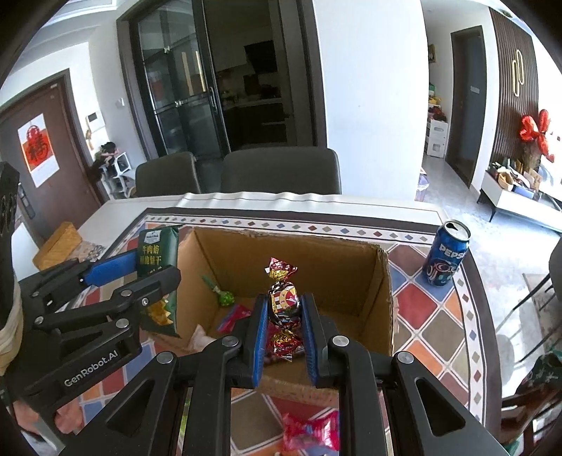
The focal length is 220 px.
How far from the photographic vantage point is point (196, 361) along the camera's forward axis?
0.224ft

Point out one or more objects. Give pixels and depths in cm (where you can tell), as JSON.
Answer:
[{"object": "pink snack bag", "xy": [311, 433]}, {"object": "packet", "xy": [156, 253], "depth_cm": 14.1}, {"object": "green lollipop", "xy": [225, 298], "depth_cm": 31.3}, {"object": "blue Pepsi can", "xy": [446, 258], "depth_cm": 26.2}, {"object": "pale wrapper", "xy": [200, 339], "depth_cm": 26.1}, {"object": "yellow box", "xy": [58, 246]}]

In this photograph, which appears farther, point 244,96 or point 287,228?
point 244,96

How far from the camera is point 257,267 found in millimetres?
269

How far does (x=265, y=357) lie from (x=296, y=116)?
56.04 inches

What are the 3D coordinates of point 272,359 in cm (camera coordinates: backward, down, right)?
(-25.5, 15.4, -1.5)

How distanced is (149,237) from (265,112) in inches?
127.59

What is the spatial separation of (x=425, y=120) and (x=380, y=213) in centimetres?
90.4

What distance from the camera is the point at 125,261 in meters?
0.139

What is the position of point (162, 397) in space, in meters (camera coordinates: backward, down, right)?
(-0.044, 0.046, -0.036)

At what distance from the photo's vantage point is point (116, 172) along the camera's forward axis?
4.841 feet

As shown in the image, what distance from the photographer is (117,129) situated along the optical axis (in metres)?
1.348

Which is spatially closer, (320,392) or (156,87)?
(320,392)

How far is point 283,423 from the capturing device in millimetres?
194

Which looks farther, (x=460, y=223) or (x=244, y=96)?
(x=244, y=96)

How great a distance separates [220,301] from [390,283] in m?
0.248

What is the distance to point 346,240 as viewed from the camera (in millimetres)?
211

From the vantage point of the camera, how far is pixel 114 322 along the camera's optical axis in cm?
7.0
